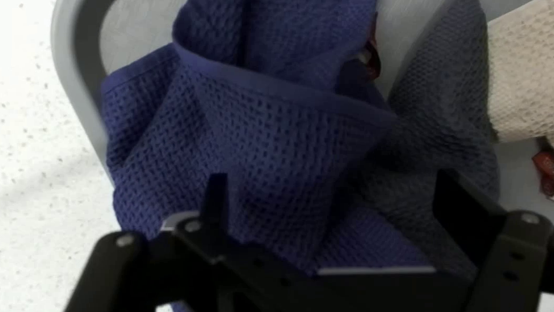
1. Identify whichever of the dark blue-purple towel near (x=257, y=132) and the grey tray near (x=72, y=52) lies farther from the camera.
the grey tray
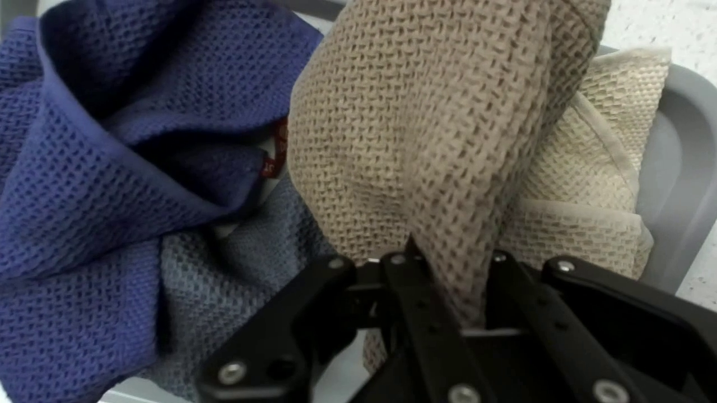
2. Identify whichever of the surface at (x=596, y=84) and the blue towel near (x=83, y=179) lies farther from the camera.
the surface at (x=596, y=84)
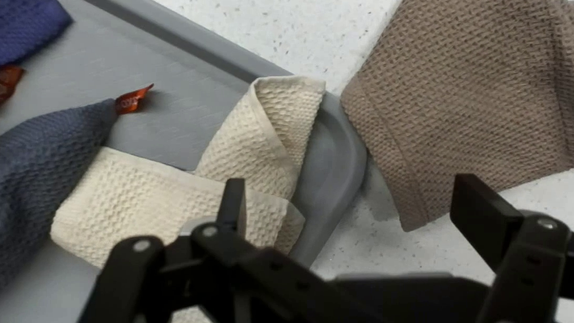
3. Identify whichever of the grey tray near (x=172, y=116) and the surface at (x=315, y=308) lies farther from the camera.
the grey tray near (x=172, y=116)
